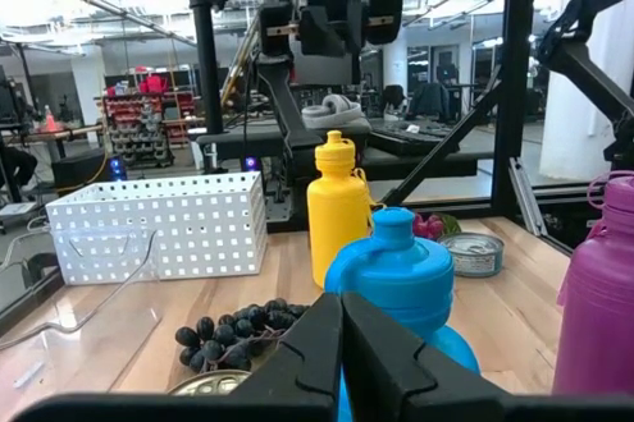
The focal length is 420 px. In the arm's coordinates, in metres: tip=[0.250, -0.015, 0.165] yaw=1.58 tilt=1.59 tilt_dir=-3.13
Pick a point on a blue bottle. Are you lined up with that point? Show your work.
Blue bottle: pixel (392, 266)
Going straight down, the gripper lands: below the picture
Offset right in the picture ≈ 0.029 m
Offset up in the picture ≈ 0.080 m
Picture right, in the arm's axes = (cos(yaw), sin(yaw)) = (cos(1.58), sin(1.58)) = (-0.009, 1.000)
Picture up, in the arm's axes = (-sin(yaw), cos(yaw)) = (-1.000, -0.009)
Move = offset right * picture right + offset up * picture up = 0.029 * (-0.009, 1.000) + 0.080 * (-1.000, -0.009) = (-0.080, 0.028) m
Target = tip + move = (0.250, -0.015) + (-0.080, 0.028) = (0.170, 0.013) m
Distance to move = sqrt((-0.080)^2 + 0.028^2) = 0.085 m
Lined up (within 0.02 m)? 0.085 >= 0.02, so no
